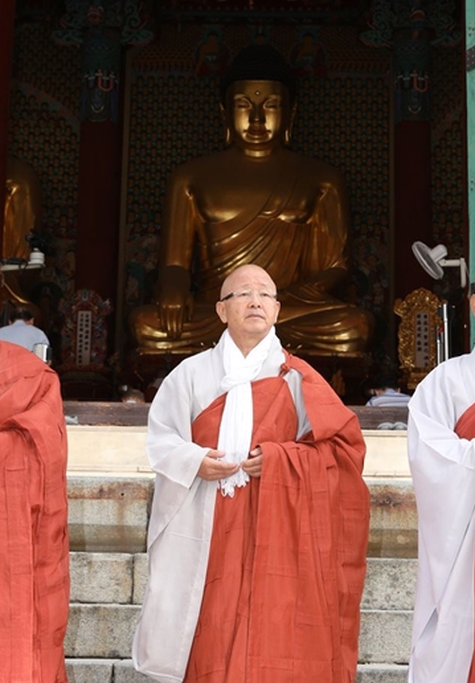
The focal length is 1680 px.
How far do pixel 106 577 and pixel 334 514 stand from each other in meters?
0.91

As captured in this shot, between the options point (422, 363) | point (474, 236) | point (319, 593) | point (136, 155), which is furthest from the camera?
point (136, 155)

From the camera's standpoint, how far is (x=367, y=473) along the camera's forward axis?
6045 mm

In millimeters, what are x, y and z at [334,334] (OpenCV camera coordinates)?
(580, -44, 10106)

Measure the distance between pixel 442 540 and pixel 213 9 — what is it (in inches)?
330

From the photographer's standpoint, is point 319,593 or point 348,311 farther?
point 348,311

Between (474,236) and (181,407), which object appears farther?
(474,236)

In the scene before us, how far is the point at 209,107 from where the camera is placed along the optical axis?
11855mm

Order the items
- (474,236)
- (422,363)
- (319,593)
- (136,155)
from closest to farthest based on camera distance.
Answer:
(319,593)
(474,236)
(422,363)
(136,155)

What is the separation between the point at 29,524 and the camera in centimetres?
397

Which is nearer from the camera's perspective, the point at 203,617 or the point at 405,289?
the point at 203,617

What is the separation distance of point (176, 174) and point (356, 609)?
7093mm

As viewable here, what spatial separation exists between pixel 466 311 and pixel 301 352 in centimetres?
115

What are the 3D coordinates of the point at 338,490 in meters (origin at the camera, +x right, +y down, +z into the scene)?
(0.25, 0.37, 4.22)

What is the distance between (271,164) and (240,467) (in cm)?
708

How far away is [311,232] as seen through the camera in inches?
433

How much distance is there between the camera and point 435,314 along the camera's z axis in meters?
9.72

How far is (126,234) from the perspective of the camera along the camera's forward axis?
1155 cm

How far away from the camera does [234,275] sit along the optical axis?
4594 millimetres

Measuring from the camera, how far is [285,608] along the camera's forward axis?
4.07 m

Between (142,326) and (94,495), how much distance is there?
5.21m

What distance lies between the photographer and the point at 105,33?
11.5 m

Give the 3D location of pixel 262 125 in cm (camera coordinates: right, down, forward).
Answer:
(17, -142, 1102)
